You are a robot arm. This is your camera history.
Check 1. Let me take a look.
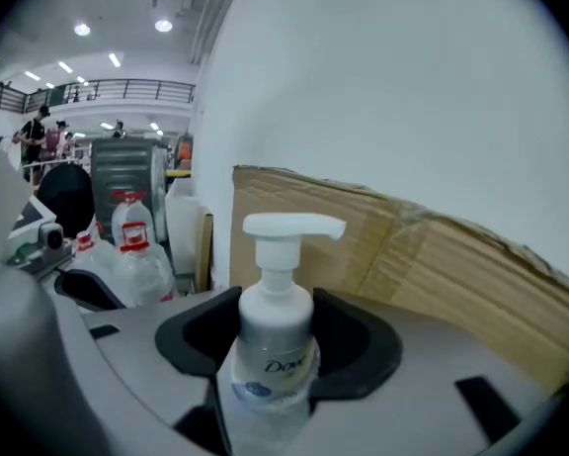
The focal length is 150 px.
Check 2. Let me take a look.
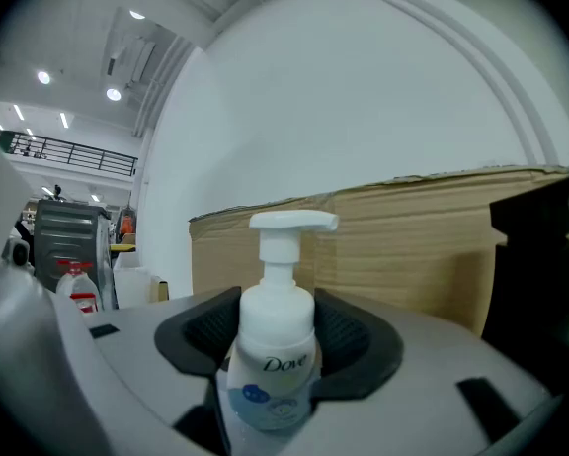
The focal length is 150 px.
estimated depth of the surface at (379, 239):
0.113 meters
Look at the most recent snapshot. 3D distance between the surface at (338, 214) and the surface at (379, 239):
0.042 meters
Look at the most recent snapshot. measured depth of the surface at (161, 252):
0.566 meters
